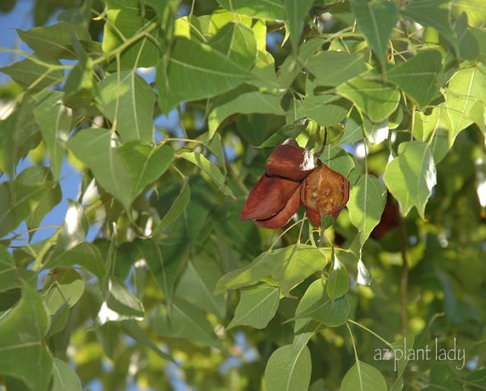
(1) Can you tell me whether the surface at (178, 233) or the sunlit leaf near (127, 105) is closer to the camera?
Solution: The sunlit leaf near (127, 105) is closest.
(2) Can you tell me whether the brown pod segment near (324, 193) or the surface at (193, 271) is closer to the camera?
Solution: The brown pod segment near (324, 193) is closest.
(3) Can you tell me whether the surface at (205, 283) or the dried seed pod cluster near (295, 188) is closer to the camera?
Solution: The dried seed pod cluster near (295, 188) is closest.
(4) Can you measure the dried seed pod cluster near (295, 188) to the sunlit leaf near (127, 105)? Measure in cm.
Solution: They're about 9.3 cm apart.
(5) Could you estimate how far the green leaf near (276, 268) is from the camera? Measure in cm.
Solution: 49.9 cm from the camera.
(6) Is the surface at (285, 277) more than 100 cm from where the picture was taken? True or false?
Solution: False
